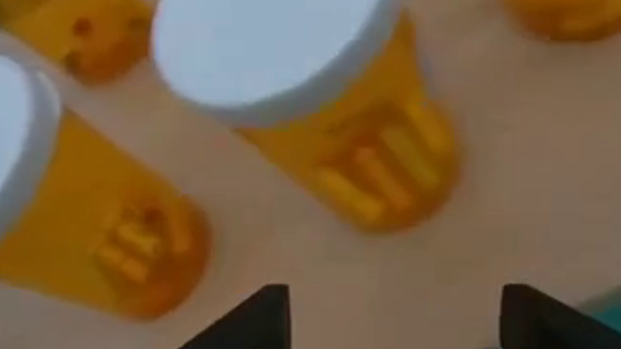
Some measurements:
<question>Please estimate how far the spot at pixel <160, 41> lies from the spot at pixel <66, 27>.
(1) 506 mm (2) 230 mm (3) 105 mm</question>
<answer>3</answer>
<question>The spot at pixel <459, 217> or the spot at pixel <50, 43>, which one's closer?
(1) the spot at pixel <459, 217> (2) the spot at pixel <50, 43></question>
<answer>1</answer>
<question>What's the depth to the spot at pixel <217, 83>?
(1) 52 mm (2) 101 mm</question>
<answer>2</answer>
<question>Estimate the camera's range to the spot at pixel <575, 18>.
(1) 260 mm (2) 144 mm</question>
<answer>2</answer>
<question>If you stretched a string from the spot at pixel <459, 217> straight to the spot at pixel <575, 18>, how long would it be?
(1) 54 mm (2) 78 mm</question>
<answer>1</answer>
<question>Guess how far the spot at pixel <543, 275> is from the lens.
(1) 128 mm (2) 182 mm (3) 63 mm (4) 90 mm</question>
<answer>1</answer>
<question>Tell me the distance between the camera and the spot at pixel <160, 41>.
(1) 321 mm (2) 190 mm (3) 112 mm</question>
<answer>3</answer>
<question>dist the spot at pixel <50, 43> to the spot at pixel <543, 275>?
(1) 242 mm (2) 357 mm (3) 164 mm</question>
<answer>3</answer>
